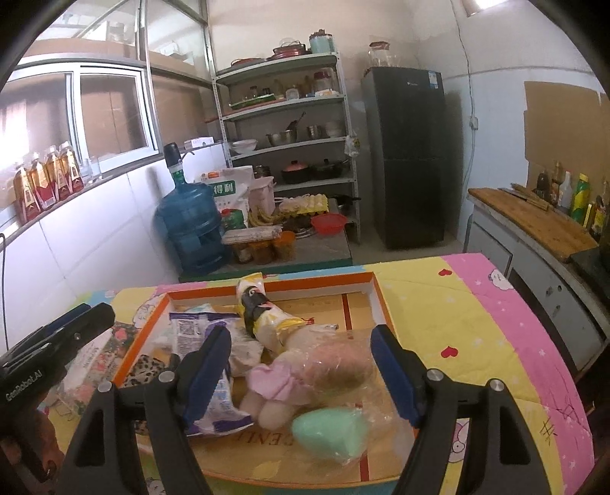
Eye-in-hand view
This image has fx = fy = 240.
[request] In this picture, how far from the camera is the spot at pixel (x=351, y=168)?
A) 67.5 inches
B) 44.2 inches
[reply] A)
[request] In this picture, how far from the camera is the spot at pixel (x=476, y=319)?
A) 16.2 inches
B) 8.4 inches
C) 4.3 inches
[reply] B)
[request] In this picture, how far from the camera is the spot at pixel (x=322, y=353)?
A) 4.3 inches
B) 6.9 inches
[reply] B)
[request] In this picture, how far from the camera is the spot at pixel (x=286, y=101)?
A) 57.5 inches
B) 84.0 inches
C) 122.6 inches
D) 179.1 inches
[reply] A)
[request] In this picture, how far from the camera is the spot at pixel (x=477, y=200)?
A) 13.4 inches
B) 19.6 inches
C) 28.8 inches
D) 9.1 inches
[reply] C)
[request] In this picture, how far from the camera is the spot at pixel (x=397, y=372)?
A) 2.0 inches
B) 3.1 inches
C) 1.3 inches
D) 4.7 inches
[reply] B)
